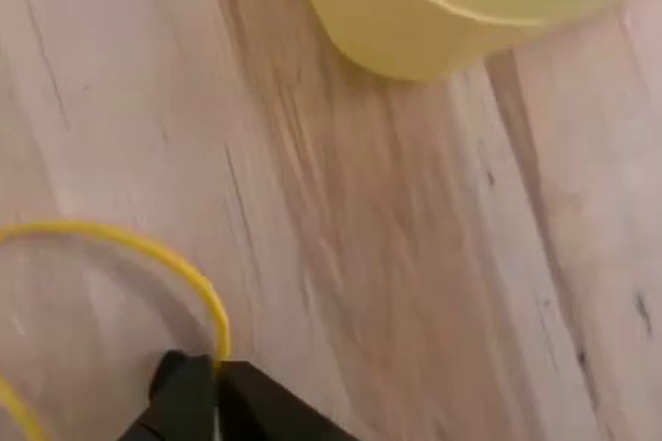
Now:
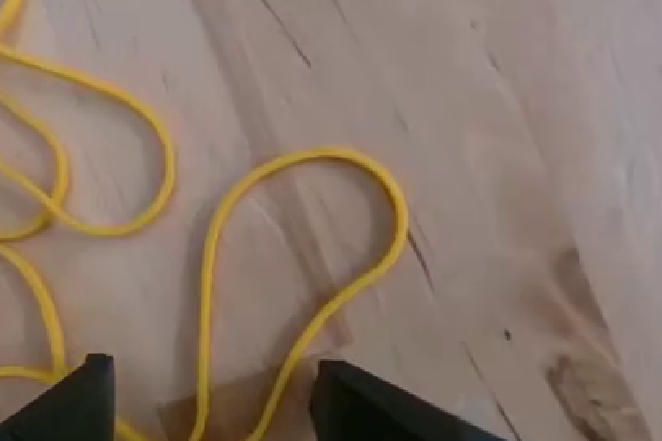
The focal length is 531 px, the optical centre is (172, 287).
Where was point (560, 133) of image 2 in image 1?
out of view
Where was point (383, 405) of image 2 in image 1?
on the gripper
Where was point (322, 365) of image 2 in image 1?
on the gripper
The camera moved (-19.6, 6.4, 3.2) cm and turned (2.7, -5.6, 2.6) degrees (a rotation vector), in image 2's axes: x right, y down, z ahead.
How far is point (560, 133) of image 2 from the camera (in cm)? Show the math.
Match in image 1: out of view, so can't triangulate
Estimated depth: about 8.4 cm
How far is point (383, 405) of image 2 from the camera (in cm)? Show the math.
Match in image 1: it moves with the camera, so can't triangulate
Estimated depth: about 8.0 cm
